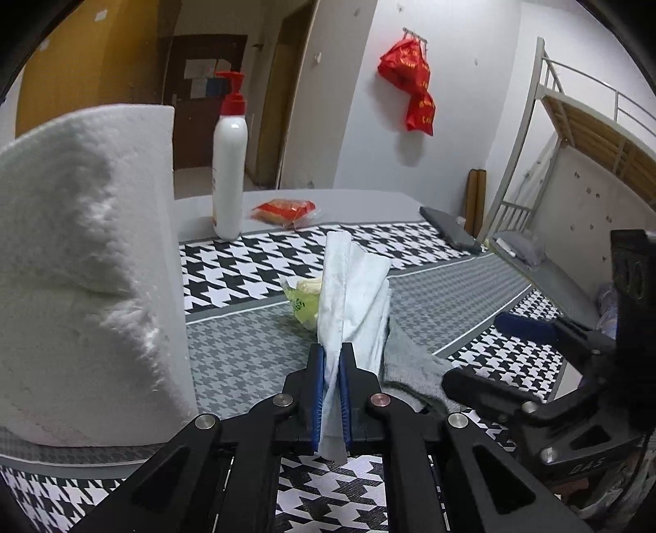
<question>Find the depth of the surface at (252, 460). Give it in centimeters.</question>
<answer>5.1</answer>
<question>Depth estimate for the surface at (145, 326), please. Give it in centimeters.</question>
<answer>6.6</answer>
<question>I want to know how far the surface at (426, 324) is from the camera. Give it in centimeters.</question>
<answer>23.6</answer>
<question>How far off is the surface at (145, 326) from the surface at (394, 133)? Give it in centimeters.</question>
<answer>158.6</answer>
